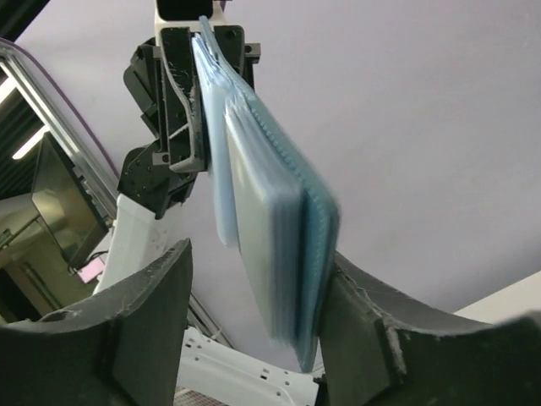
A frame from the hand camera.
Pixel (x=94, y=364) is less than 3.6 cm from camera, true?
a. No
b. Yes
a. No

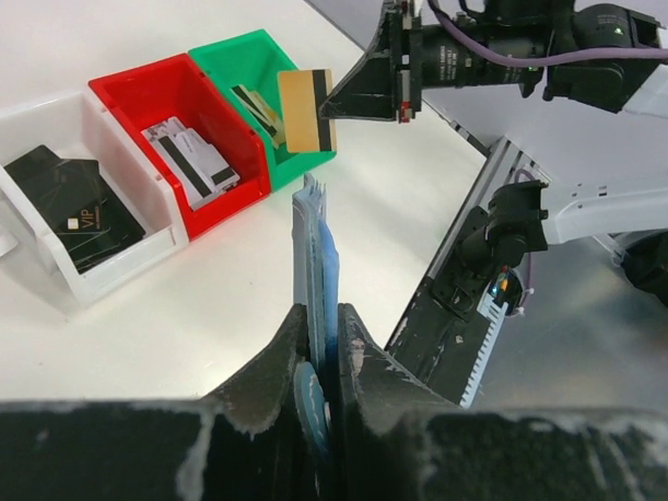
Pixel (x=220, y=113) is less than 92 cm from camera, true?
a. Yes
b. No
a. Yes

